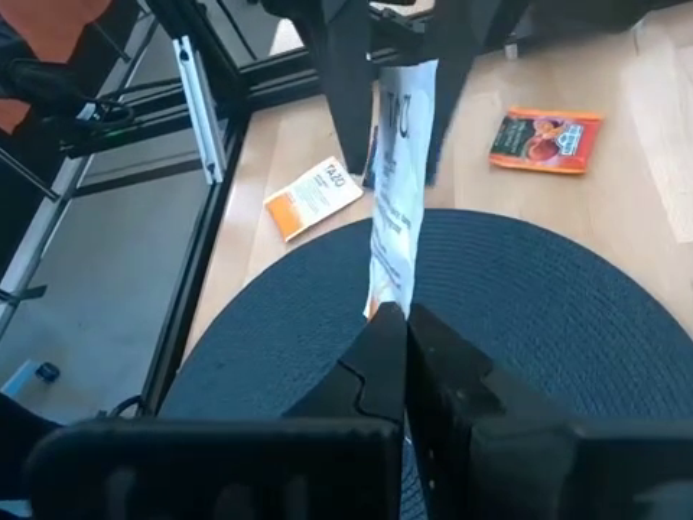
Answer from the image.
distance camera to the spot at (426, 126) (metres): 0.1
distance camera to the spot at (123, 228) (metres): 2.0
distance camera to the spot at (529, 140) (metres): 0.4
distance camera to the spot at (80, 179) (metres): 2.3
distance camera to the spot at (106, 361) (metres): 1.6
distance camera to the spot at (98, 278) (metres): 1.9
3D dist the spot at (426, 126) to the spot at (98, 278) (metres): 2.0
